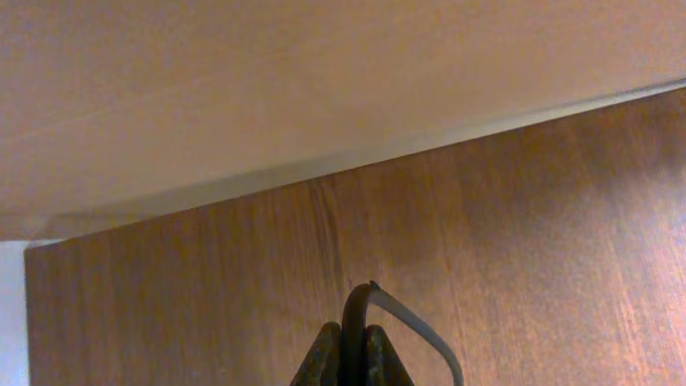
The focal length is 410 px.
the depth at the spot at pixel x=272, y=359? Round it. Approximately 0.36 m.
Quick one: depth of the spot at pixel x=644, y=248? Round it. Approximately 0.26 m.
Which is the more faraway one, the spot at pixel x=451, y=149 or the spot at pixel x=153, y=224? The spot at pixel x=153, y=224.
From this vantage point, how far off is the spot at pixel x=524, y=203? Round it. Approximately 0.29 m.
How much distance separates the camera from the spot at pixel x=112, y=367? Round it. Approximately 0.44 m.
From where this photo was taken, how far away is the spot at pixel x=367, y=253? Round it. Approximately 0.34 m.
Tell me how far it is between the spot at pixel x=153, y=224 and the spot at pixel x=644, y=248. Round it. Approximately 0.43 m.
